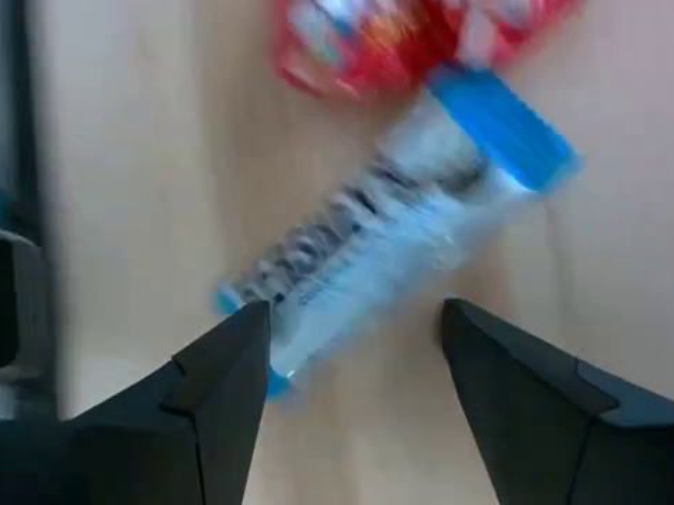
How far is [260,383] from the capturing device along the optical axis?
9.4 centimetres

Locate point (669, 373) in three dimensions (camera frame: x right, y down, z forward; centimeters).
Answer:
(6.7, 2.5, 9.3)

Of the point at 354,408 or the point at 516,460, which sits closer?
the point at 516,460

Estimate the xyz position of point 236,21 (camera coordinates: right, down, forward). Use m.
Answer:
(-0.029, -0.067, 0.132)

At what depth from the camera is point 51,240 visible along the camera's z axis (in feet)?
0.497

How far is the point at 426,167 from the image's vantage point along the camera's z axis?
10.2 cm

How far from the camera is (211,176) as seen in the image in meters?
0.132

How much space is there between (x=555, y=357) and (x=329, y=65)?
75 mm

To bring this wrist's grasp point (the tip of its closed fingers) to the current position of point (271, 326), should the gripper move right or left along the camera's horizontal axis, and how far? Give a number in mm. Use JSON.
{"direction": "left", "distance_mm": 25}

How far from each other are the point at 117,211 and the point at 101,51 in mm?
55

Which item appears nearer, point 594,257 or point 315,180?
point 594,257

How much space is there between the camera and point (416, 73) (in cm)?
10.1

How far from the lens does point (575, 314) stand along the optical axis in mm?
99

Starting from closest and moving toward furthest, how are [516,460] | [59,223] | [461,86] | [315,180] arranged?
[516,460] < [461,86] < [315,180] < [59,223]

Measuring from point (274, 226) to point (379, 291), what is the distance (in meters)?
0.036

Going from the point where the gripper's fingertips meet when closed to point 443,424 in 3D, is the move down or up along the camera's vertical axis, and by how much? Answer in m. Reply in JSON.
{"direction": "down", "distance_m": 0.022}

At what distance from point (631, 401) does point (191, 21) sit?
14.5cm

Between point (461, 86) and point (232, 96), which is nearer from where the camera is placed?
point (461, 86)

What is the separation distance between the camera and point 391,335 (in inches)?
4.41

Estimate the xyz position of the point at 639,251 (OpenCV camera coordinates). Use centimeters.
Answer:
(6.3, 0.0, 9.6)

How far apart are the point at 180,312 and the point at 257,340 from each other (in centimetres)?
5.2

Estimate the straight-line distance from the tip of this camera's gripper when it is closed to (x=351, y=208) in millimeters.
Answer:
29

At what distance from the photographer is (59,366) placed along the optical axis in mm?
147

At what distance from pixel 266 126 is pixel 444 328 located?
0.072m

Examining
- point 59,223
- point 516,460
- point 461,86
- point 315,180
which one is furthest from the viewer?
point 59,223

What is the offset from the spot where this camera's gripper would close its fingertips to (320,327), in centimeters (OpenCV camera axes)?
(-1.2, 0.1, 0.1)

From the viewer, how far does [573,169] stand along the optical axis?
10.1 centimetres
